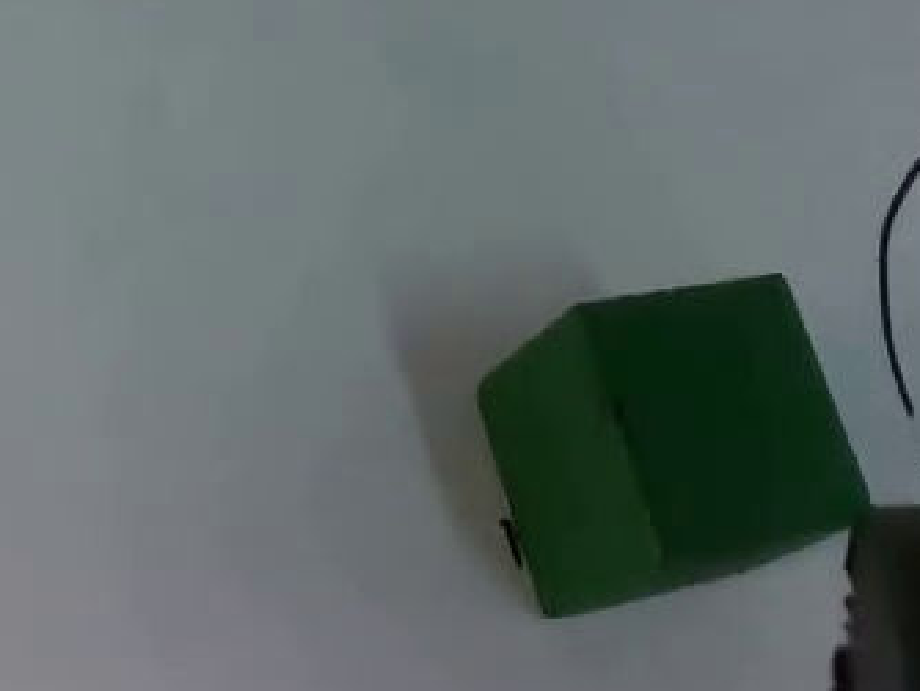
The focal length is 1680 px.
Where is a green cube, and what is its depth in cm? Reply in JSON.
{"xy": [673, 439], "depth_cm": 29.9}
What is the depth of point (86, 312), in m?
0.329
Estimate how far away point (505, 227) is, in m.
0.375
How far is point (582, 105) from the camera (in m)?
0.399
